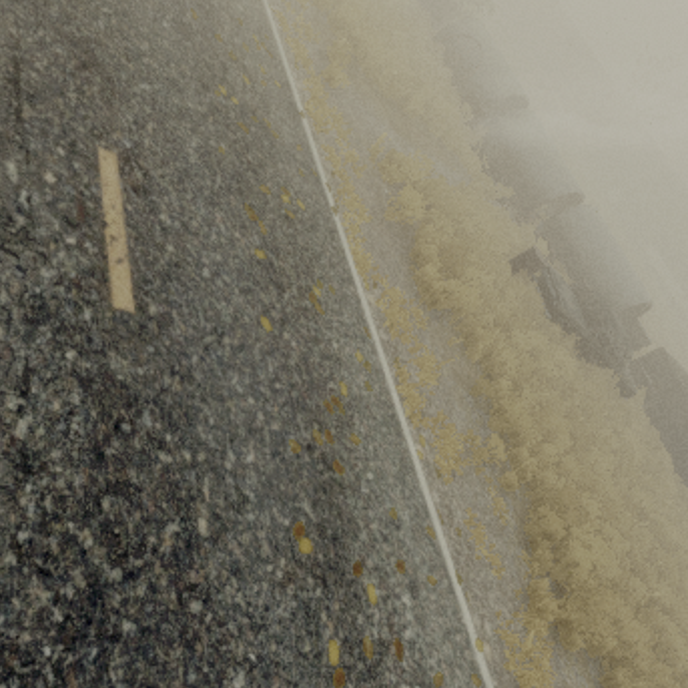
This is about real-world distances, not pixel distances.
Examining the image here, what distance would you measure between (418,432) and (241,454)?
10.7 ft

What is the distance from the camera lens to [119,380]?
173 inches

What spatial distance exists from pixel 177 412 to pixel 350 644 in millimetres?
2099

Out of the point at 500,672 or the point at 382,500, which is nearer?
the point at 382,500

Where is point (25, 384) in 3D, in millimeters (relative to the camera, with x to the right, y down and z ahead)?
(-1809, 189, 3890)

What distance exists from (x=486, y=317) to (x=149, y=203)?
7371mm

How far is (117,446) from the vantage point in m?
4.20

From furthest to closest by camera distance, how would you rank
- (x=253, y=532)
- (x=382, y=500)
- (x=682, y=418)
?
(x=682, y=418) → (x=382, y=500) → (x=253, y=532)

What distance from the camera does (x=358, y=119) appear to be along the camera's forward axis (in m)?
11.5

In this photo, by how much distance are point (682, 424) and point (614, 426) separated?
17.4 feet

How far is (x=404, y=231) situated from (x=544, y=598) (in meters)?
5.63

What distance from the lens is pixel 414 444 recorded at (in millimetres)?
7407

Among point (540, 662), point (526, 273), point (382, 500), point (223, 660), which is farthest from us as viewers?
point (526, 273)

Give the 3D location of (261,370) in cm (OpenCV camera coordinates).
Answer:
(-68, 17, 563)

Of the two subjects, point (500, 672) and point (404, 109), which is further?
point (404, 109)

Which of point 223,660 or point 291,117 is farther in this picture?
point 291,117

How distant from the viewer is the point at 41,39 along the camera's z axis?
5.18 metres

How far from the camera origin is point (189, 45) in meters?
7.14

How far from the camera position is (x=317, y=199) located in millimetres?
8173

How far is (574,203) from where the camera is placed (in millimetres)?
21077

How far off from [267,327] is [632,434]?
12.1 m

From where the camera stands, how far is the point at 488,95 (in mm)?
20388

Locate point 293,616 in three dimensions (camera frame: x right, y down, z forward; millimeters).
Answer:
(-315, 1774, 4778)
